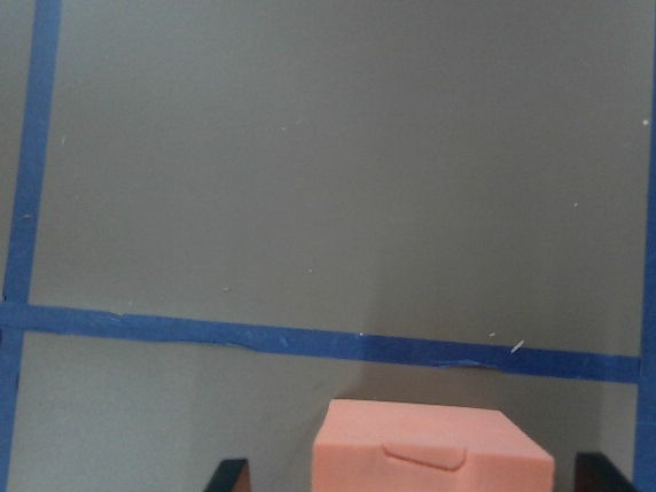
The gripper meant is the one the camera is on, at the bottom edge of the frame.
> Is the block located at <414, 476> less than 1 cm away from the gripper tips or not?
no
